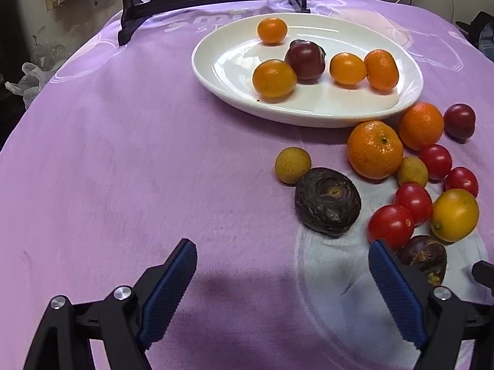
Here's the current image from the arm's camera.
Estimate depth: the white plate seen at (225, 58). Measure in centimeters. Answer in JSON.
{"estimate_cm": 27.0}
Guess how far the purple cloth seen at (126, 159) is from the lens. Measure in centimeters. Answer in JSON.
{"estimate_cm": 18.7}
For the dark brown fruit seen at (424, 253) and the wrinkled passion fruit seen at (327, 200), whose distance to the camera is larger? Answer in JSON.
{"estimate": "wrinkled passion fruit"}
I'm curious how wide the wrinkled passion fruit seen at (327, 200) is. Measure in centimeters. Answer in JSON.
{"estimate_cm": 4.3}
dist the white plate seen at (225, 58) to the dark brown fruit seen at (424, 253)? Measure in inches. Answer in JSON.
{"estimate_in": 11.0}
